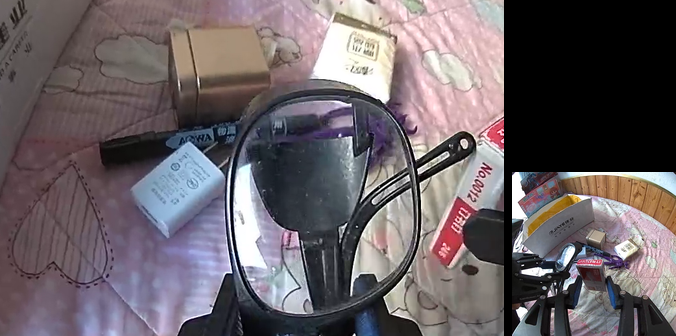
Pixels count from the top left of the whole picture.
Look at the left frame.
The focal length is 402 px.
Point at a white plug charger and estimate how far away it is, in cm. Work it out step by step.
Pixel: (177, 191)
Edge pixels: (159, 164), (198, 212)
Size in pixels = sqrt((198 - 159)^2 + (212 - 164)^2) = 62 px
Physical size: about 3.3 cm
Distance from the camera = focal length * physical size / size in pixels = 402 * 3.3 / 62 = 21.4 cm
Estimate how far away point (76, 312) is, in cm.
17.3
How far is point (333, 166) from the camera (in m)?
0.104
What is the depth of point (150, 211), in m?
0.191
